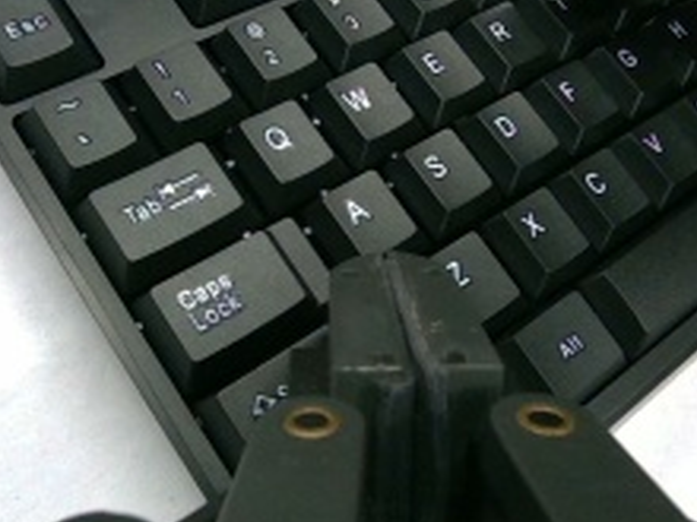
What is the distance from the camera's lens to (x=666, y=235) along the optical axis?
138mm

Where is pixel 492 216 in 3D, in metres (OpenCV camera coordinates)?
(0.028, -0.009, 0.134)

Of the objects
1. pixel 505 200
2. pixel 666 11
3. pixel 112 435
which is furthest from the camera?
pixel 666 11

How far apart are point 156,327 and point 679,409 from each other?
10.7 cm

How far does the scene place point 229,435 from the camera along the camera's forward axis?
0.10 m

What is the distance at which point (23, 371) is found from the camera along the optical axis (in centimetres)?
11.6

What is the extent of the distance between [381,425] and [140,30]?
0.303 feet

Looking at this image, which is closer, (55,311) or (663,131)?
(55,311)

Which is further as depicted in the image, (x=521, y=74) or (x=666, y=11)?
(x=666, y=11)

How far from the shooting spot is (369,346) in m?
0.08

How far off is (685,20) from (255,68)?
10.3 cm

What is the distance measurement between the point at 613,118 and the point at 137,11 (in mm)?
98

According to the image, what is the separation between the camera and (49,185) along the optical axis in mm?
114

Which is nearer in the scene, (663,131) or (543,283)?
(543,283)

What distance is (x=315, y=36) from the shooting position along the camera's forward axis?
13.7 centimetres

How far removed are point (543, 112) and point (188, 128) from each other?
73 mm

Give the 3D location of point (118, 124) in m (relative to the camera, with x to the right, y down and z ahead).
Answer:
(-0.039, -0.023, 0.116)

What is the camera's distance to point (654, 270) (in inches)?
5.28

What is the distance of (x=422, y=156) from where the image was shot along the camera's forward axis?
129mm

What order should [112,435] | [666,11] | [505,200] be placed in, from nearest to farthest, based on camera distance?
[112,435], [505,200], [666,11]

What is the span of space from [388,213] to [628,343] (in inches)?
2.02

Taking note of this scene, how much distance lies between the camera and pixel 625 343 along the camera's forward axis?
129 millimetres

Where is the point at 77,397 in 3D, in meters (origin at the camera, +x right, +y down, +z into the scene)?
(-0.047, 0.023, 0.117)
